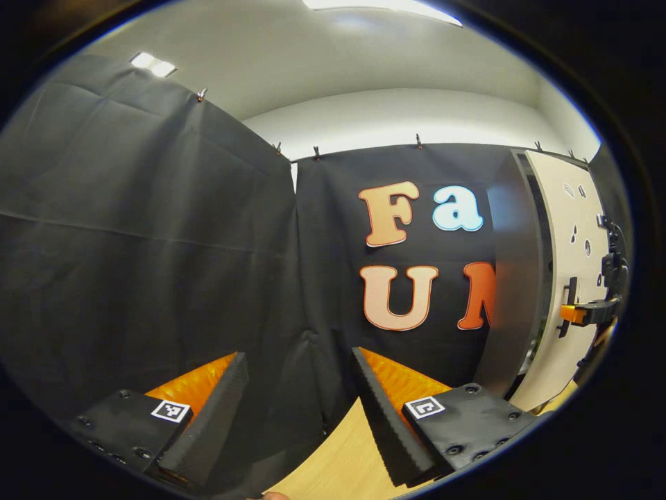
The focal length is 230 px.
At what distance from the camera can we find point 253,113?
2214 mm

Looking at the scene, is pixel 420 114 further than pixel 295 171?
Yes

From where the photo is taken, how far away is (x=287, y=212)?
1.037 meters

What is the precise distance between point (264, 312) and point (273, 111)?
2.564 metres

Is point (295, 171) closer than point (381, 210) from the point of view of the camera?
No

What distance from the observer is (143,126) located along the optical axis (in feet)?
1.000

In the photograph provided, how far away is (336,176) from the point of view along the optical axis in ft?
3.736

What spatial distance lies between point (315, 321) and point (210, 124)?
3.381ft

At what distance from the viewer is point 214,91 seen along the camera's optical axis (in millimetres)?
1607

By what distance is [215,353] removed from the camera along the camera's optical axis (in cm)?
50.6

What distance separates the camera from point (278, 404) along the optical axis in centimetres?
70.2

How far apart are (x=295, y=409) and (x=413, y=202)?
123.3 cm

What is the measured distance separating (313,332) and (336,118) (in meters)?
1.981

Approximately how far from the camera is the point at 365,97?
165.9cm

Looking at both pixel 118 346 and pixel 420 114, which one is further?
pixel 420 114

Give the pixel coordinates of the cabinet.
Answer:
(512, 278)

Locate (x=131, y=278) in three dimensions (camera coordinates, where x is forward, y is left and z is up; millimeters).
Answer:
(309, 404, -66)

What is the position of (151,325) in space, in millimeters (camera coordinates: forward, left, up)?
(335, 385, -190)
